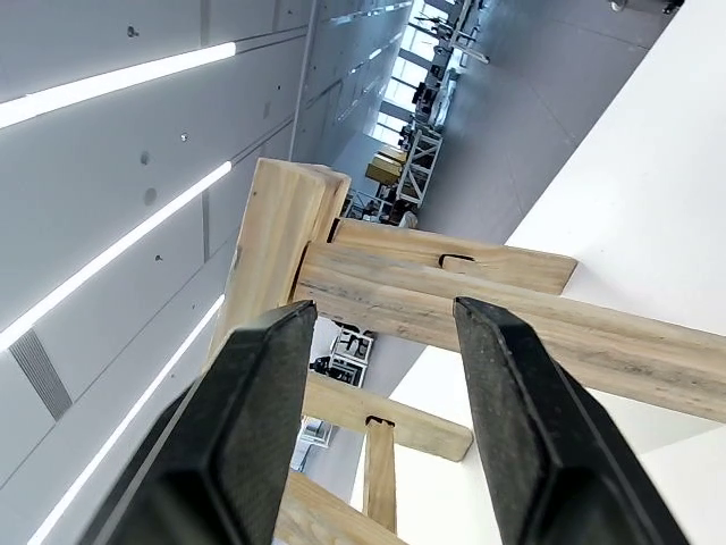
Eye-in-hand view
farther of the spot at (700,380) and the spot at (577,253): the spot at (577,253)
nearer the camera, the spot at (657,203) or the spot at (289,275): the spot at (289,275)
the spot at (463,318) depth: 9.1 centimeters
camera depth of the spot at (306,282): 15.7 centimeters
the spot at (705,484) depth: 13.7 centimeters
